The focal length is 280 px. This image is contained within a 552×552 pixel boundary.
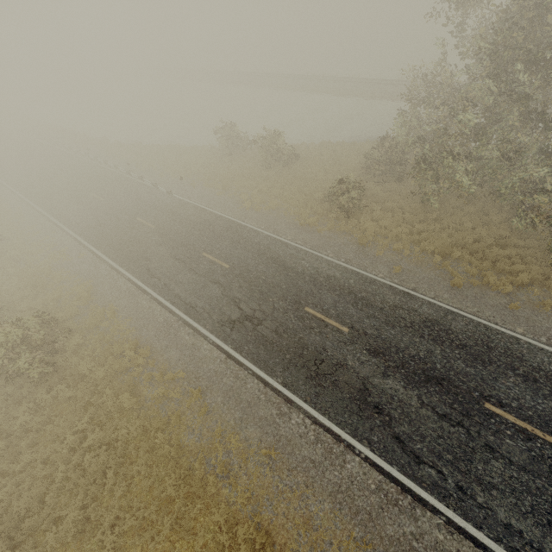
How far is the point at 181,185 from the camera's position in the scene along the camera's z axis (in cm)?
2356

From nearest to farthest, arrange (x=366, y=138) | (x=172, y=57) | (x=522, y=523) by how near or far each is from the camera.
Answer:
(x=522, y=523) < (x=366, y=138) < (x=172, y=57)

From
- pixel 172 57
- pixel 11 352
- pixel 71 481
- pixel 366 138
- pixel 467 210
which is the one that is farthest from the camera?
pixel 172 57

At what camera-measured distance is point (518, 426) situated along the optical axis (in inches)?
352

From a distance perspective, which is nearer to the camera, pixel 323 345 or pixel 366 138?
pixel 323 345

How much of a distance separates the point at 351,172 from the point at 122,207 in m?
18.1

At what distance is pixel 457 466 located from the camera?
846 cm

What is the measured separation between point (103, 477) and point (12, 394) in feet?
19.1

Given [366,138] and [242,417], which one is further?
[366,138]

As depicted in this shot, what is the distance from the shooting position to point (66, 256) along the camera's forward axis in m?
18.4

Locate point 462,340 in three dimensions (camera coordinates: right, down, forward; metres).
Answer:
(7.56, 2.60, 11.18)

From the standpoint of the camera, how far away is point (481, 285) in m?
13.2

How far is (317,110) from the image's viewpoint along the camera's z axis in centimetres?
3412

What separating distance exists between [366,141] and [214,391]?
25541 mm

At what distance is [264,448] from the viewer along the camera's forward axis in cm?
957

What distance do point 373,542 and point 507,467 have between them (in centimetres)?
460

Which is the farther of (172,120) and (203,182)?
(172,120)

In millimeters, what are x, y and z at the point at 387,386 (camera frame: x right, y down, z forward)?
(4142, 4110, 10234)

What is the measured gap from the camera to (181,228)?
18.7m

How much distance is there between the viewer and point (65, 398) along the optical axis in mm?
11523
